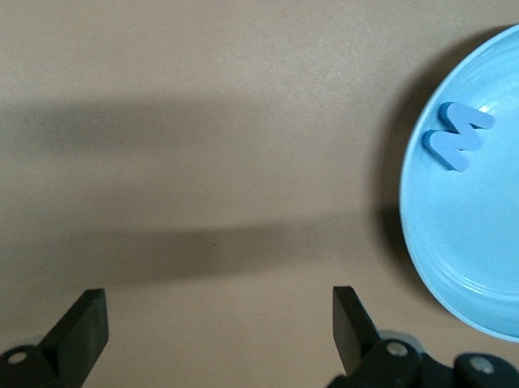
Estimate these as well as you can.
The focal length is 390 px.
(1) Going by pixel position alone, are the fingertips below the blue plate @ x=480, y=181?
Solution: yes
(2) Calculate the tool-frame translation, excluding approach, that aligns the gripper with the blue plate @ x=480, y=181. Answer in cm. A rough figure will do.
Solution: 16 centimeters right, 3 centimeters up
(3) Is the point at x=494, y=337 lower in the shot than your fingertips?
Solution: yes
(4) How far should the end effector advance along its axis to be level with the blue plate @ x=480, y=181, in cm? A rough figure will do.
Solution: 8 centimeters
